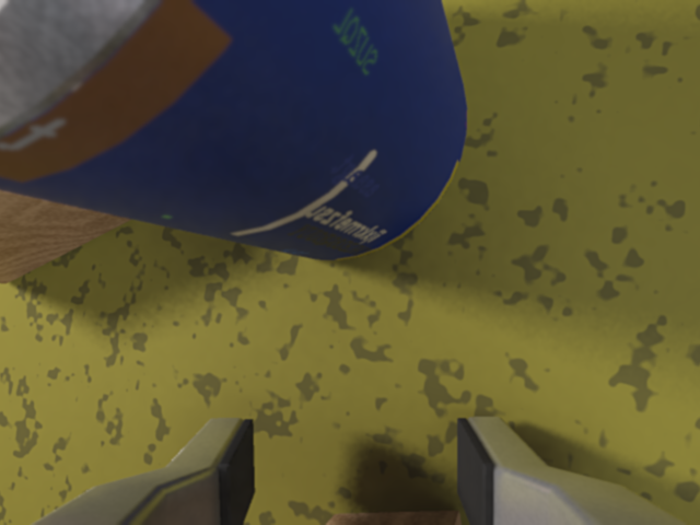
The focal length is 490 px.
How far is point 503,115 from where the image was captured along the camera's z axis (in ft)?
0.427

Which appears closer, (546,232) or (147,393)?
(546,232)

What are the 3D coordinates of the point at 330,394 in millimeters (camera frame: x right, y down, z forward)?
(-5, 37, 139)

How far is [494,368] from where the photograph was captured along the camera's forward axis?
126 millimetres

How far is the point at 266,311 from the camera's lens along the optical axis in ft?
0.486

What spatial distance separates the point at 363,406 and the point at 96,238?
110mm

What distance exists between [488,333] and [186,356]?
0.093 m

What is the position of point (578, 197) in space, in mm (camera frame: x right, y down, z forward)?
(56, -16, 123)

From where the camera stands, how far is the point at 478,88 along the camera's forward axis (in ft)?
0.436

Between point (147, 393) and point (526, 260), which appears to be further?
point (147, 393)

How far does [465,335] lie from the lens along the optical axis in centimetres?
12.9

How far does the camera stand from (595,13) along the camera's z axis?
125mm

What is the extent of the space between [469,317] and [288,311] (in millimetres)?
52

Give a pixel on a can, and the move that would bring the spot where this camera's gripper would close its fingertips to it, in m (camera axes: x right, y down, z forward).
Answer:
(186, 111), offset (-0.017, -0.061, -0.073)

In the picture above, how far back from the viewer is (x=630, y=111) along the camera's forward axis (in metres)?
0.120

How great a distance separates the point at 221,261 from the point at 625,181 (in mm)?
114

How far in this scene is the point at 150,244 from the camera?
16.4 cm
